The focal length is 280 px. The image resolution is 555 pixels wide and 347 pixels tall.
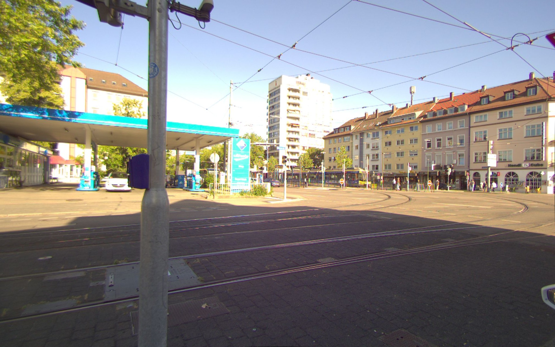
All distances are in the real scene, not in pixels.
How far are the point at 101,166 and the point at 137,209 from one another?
51.1 metres

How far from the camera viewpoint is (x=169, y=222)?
8.09 metres

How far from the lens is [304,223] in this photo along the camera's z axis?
833 centimetres

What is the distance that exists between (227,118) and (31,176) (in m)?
21.2

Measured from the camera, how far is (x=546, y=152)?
44872 millimetres

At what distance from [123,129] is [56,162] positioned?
103 ft

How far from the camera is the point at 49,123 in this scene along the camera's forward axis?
66.6 feet

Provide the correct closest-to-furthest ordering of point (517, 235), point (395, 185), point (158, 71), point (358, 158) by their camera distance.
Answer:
point (158, 71) < point (517, 235) < point (395, 185) < point (358, 158)

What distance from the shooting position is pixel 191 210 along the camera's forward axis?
459 inches

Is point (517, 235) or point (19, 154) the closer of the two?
point (517, 235)

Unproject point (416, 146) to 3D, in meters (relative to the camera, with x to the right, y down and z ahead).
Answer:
(30.93, -6.28, 64.17)

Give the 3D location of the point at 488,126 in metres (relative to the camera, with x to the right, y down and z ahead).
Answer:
(38.13, -8.63, 51.90)

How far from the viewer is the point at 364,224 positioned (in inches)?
313

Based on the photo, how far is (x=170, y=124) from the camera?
2148 cm

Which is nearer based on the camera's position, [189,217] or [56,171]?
[189,217]

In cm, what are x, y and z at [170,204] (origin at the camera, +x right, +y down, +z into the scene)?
(-539, 138, 1404)

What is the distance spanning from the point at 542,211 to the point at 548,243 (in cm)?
821

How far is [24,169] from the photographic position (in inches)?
1083

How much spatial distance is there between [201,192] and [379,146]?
60.6m

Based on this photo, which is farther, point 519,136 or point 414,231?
point 519,136

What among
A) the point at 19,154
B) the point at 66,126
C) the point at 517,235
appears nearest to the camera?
the point at 517,235

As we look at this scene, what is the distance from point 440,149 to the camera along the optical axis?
5938cm

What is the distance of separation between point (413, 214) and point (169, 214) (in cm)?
901
